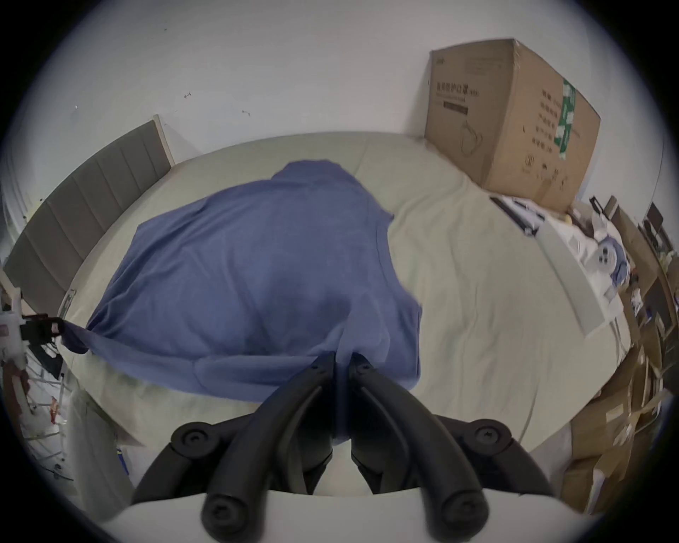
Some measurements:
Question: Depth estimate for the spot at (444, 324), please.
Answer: About 0.224 metres

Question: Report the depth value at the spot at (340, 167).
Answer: About 0.486 metres

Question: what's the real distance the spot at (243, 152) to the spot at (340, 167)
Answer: About 0.536 metres

